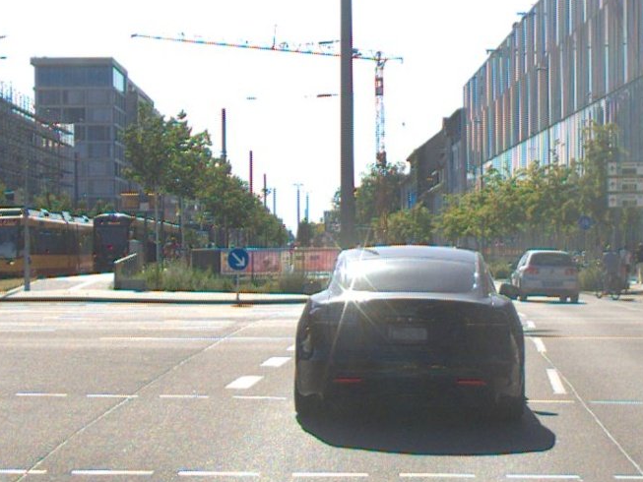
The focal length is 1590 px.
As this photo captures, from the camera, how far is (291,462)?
35.8 feet

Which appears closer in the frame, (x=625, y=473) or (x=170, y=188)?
(x=625, y=473)

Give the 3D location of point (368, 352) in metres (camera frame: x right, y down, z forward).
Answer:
(0.37, 0.83, 12.41)

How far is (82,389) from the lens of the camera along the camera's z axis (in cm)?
1613

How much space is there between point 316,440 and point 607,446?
2.22m

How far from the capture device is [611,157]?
209 ft

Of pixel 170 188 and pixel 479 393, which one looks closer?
pixel 479 393

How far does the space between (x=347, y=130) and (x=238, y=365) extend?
96.7 feet

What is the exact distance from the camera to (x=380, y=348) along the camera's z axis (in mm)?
12556

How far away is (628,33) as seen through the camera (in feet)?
250

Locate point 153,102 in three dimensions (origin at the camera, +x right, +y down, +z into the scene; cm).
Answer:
(-573, -448, 5446)

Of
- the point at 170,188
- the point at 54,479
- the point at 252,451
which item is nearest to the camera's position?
the point at 54,479

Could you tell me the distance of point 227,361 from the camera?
19.9 meters

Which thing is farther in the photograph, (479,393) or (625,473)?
(479,393)

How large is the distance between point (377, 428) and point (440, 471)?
2.32m

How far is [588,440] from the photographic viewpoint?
1230 cm

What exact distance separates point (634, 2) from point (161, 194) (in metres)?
29.9

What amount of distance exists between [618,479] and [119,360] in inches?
414

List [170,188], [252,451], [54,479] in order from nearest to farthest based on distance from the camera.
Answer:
[54,479] < [252,451] < [170,188]

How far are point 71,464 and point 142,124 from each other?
145 ft

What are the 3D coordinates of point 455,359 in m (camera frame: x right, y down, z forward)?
(1.07, 0.90, 12.59)

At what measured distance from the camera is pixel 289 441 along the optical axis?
12153mm

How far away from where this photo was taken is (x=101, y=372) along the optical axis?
710 inches
